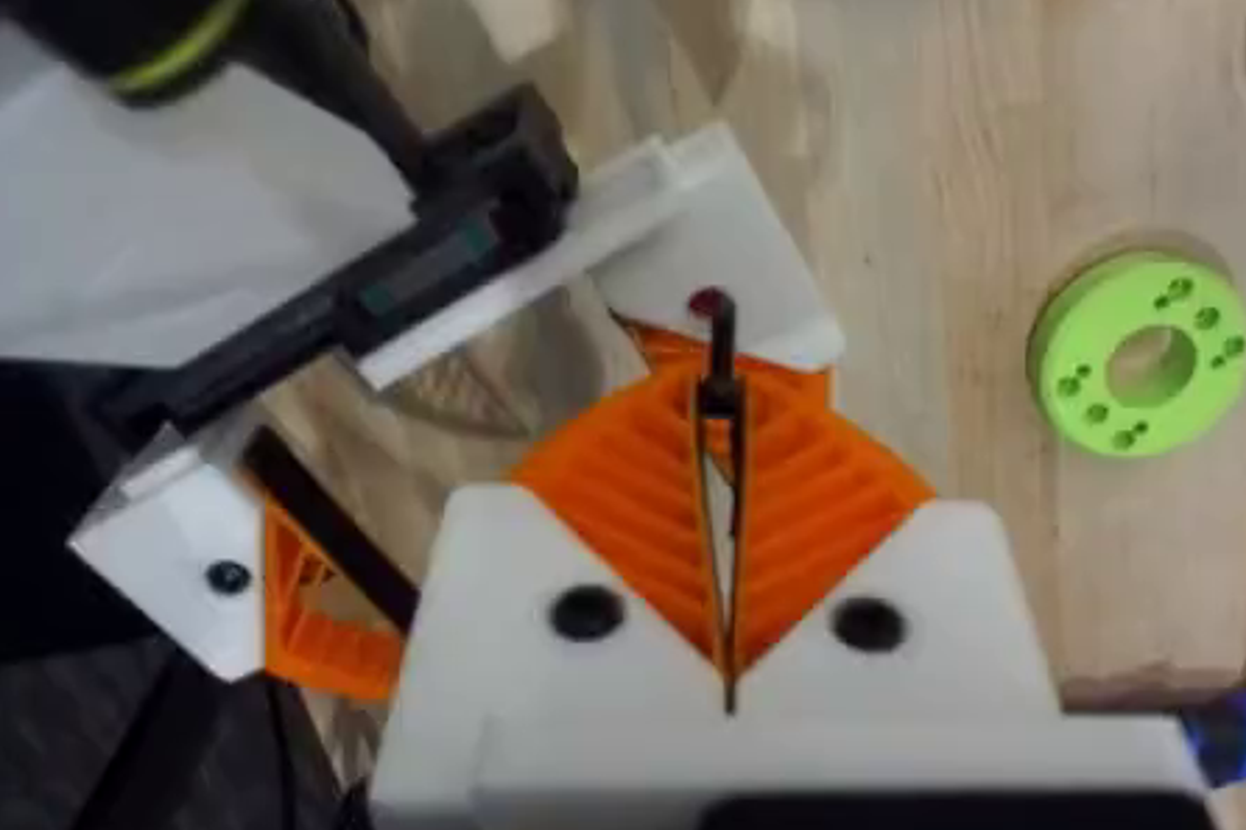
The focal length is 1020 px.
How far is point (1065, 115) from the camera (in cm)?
39.0
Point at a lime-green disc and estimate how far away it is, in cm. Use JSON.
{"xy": [1146, 339], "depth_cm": 42.8}
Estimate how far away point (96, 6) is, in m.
0.081
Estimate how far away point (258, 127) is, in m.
0.150
